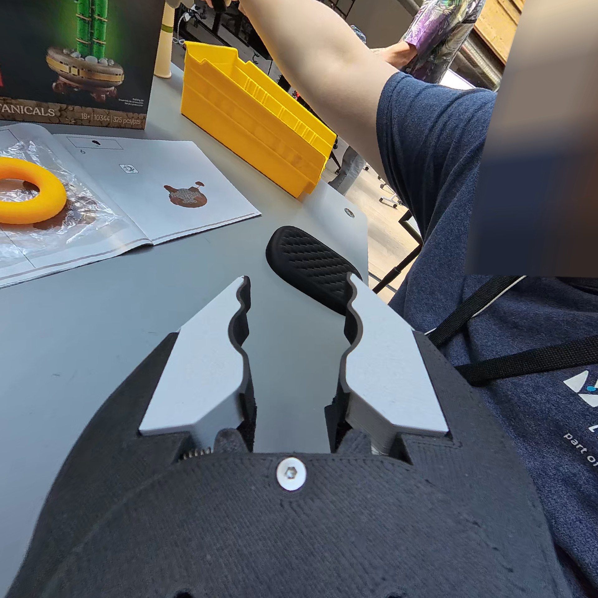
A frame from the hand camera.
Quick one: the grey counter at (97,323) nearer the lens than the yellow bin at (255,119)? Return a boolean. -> true
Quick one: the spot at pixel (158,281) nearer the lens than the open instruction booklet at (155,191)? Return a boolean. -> true
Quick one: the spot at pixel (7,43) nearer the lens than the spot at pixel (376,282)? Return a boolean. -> true
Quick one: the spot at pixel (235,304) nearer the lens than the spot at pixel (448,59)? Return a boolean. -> true
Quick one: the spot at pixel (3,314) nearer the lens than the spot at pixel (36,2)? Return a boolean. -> true
